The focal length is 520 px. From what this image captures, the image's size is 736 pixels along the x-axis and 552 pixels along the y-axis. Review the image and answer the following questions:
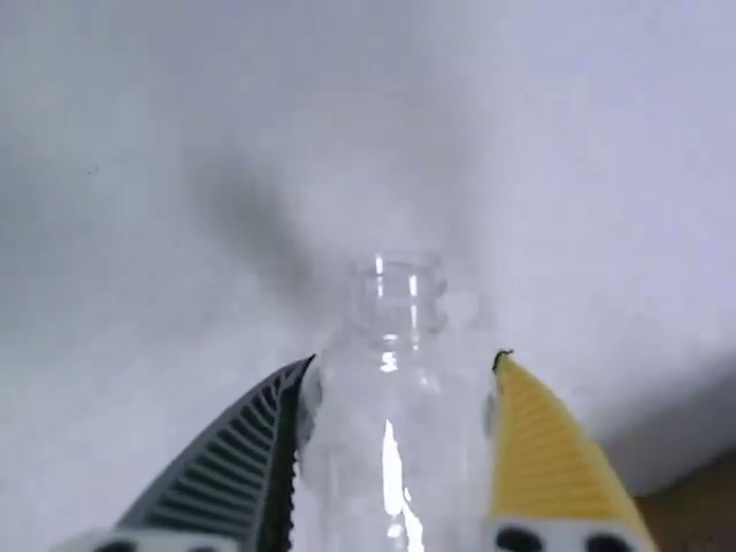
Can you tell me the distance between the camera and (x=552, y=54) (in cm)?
13.7

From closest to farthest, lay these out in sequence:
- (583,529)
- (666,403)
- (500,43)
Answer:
(583,529) → (500,43) → (666,403)

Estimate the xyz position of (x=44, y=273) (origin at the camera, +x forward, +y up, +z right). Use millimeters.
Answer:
(139, 1, -87)

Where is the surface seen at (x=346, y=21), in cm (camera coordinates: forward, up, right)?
(12.8, 6.3, -0.5)

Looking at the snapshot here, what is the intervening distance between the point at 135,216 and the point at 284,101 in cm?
5.0

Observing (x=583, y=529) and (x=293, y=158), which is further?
(x=293, y=158)

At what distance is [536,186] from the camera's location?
14.8cm

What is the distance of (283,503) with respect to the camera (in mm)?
89

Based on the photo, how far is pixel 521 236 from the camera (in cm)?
15.2

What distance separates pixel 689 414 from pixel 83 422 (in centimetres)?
19.6

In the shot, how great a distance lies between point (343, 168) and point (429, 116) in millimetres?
27

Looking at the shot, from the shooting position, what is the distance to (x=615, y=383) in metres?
0.172

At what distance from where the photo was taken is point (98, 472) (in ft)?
0.525

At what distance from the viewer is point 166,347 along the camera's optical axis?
150 millimetres

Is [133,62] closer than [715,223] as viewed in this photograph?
Yes

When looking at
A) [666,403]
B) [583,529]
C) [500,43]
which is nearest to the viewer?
[583,529]

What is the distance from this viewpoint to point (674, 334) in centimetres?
16.8

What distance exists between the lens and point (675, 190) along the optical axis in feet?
0.501

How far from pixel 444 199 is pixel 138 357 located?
0.098 meters

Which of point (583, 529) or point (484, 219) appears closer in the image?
point (583, 529)

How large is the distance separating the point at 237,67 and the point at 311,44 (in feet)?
0.063

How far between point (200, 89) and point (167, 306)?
0.194 ft

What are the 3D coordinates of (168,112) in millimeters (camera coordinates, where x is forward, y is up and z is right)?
(130, 42, -50)
